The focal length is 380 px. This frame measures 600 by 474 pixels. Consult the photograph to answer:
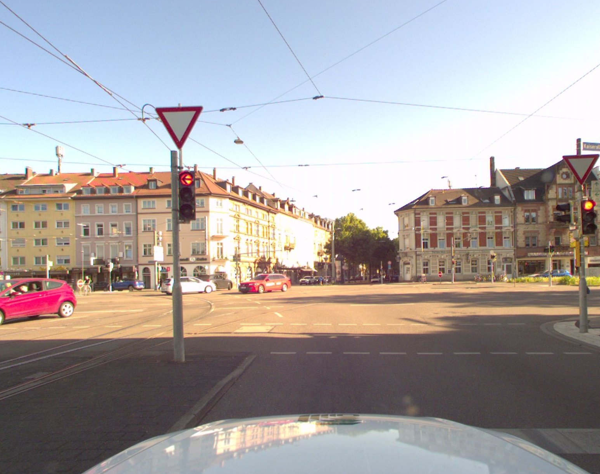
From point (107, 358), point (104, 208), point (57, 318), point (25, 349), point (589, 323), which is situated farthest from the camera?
point (104, 208)

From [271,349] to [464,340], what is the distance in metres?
4.20

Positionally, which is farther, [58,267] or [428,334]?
[58,267]

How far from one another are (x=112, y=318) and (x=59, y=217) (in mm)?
57317

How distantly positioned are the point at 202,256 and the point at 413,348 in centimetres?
5474

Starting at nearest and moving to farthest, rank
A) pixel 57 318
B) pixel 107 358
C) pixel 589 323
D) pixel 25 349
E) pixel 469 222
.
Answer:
pixel 107 358
pixel 25 349
pixel 589 323
pixel 57 318
pixel 469 222

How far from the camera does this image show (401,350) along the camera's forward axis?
6951 millimetres

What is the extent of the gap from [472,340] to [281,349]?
164 inches

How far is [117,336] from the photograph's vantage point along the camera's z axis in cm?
921

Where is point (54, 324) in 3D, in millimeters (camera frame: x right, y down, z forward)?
(-7684, 2760, 12168)

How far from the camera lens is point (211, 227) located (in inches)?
2337

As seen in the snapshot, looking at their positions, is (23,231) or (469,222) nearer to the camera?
(469,222)

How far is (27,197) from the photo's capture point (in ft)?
202

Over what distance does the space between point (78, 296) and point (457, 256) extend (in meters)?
52.5

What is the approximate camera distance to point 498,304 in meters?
15.3

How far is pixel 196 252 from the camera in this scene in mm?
59449

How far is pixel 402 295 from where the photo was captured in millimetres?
21855

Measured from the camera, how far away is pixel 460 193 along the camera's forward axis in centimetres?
6008

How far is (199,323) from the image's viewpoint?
11.0 m

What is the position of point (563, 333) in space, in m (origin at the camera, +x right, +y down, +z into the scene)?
(6.25, 2.26, 8.34)

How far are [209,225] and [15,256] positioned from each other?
100ft

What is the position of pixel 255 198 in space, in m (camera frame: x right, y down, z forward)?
(-8.28, -7.03, 73.65)

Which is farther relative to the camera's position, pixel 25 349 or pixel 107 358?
pixel 25 349
